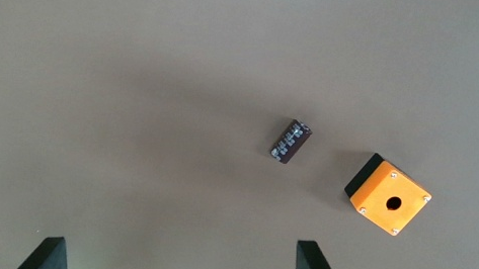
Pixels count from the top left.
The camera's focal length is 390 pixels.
Relative to the TCP, is the block at (383,192) off to the right?
=> Yes.
Camera distance of the block at (383,192)?
=> 20.9 inches.
